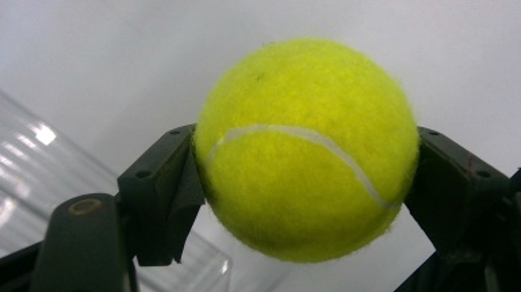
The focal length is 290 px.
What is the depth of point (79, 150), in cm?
20.1
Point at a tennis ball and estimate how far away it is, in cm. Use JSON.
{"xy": [305, 137], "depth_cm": 7.5}
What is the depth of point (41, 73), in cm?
18.8
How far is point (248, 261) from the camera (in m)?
0.23
